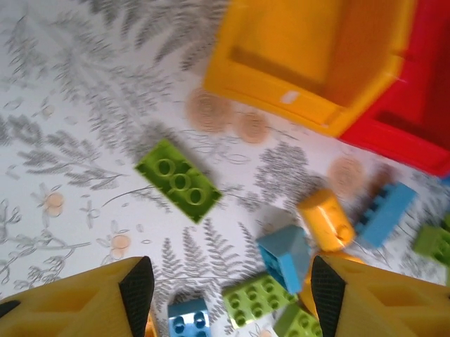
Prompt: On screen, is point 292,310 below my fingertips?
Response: yep

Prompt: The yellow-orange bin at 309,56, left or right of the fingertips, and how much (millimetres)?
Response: right 73 millimetres

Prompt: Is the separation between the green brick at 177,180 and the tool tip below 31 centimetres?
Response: yep

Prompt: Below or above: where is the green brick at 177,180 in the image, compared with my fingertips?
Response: above

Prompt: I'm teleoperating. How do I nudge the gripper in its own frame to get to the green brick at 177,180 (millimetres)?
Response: left 40 millimetres; down 26 millimetres; forward 113 millimetres

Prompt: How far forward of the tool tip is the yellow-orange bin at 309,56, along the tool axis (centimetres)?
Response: 20.3 centimetres

